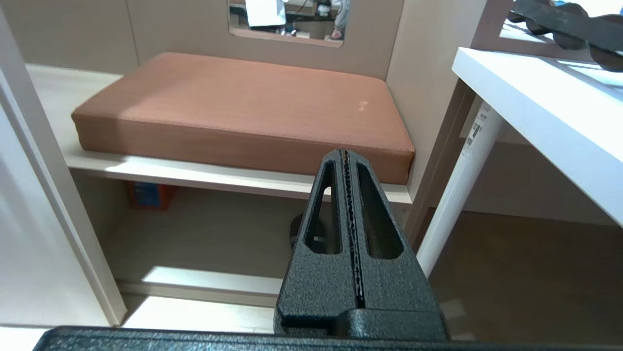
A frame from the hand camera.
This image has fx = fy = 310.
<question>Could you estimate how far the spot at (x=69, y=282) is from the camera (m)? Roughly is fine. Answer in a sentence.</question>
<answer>The range from the camera to the spot at (x=69, y=282) is 0.65 meters.</answer>
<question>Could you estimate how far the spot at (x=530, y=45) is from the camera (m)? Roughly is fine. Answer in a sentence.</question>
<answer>The range from the camera to the spot at (x=530, y=45) is 0.45 meters.</answer>
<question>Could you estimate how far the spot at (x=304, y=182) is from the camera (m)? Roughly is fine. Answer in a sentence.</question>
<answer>The range from the camera to the spot at (x=304, y=182) is 0.64 meters.</answer>
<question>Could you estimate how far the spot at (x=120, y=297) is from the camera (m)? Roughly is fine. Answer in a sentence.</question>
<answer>The range from the camera to the spot at (x=120, y=297) is 0.76 meters.</answer>
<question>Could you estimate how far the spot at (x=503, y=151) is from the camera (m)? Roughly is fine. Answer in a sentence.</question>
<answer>The range from the camera to the spot at (x=503, y=151) is 1.14 meters.</answer>
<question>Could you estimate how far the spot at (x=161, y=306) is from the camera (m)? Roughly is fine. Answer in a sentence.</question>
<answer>The range from the camera to the spot at (x=161, y=306) is 0.82 meters.</answer>
